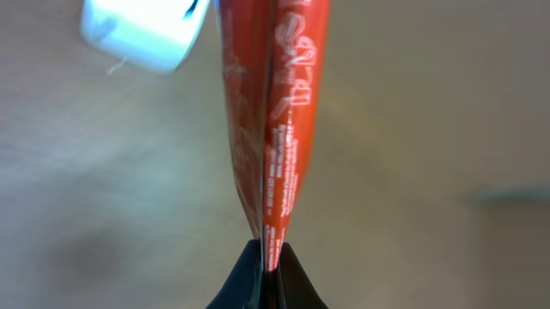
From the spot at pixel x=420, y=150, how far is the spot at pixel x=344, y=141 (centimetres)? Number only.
20.5
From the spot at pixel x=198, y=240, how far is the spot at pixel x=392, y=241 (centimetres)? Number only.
32.1
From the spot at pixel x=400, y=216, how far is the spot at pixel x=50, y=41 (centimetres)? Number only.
52.1
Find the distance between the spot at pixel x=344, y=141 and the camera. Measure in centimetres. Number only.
42.8
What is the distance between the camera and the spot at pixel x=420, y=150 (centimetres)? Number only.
53.4
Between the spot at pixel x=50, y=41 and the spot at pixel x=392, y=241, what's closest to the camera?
spot at pixel x=50, y=41
